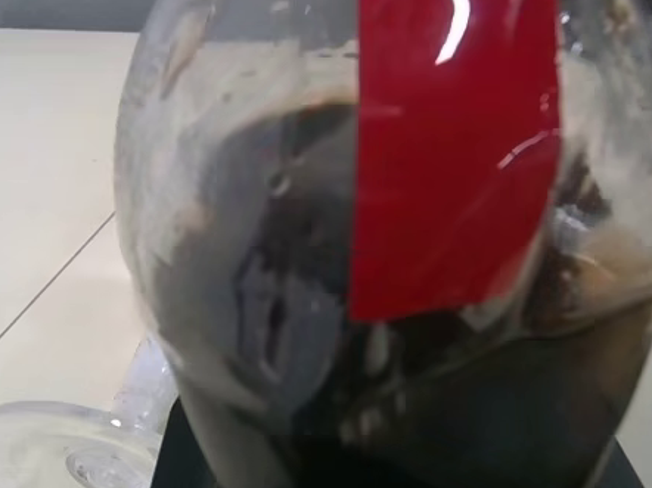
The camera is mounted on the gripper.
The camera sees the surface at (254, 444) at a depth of 6.4 cm.
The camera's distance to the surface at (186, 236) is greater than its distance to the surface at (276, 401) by 10.2 cm.
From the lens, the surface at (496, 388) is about 6.8 cm away.
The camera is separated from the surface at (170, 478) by 6.6 cm.
